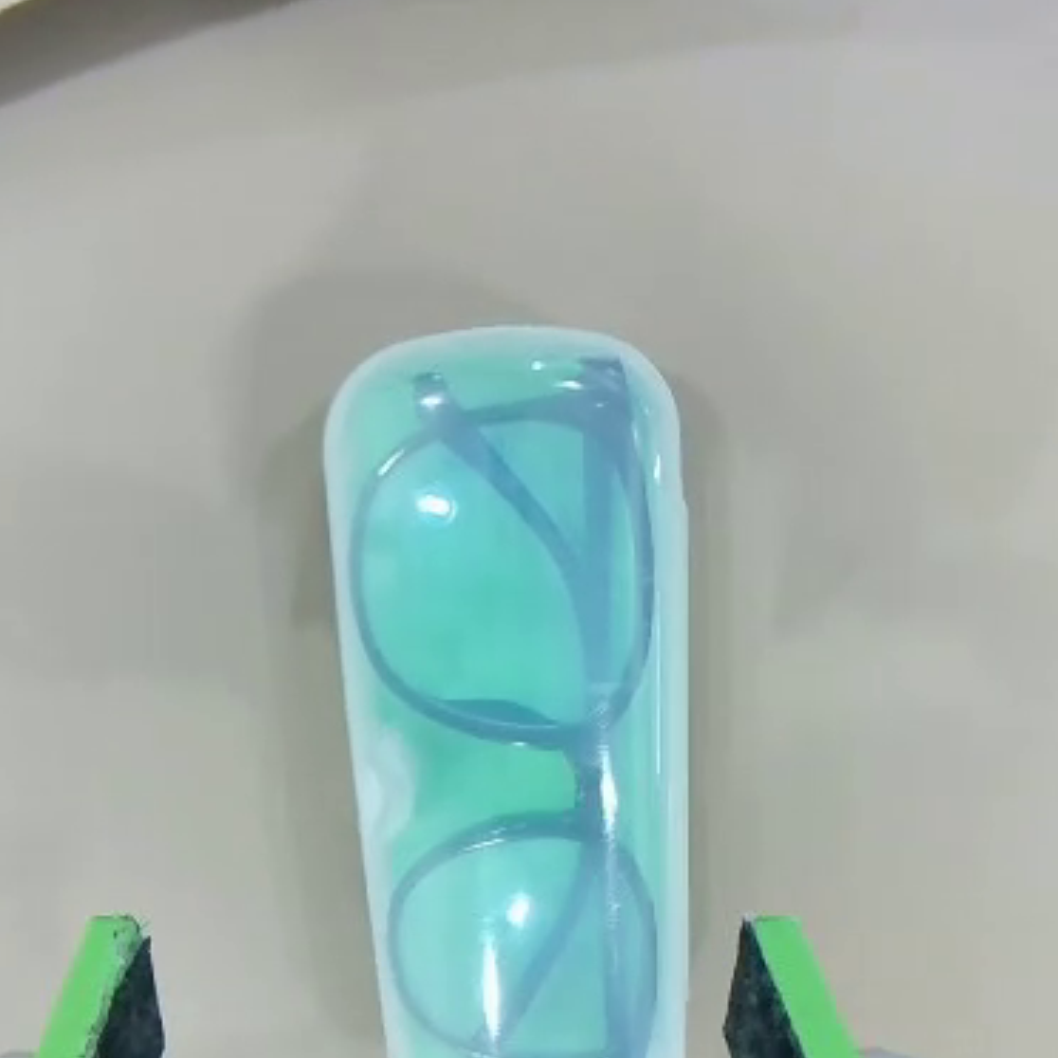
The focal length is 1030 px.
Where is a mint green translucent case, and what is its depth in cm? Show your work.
Pixel: (513, 746)
Endpoints: (354, 759), (685, 735)
Size in pixels = √((685 − 354)² + (759 − 735)²) = 332 px
Actual size ≈ 6.1 cm
Distance = focal length × actual size ÷ size in pixels = 1030 × 6.1 ÷ 332 = 18.9 cm
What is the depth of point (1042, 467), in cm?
19.8
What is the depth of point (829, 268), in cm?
18.5
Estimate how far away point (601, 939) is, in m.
0.186
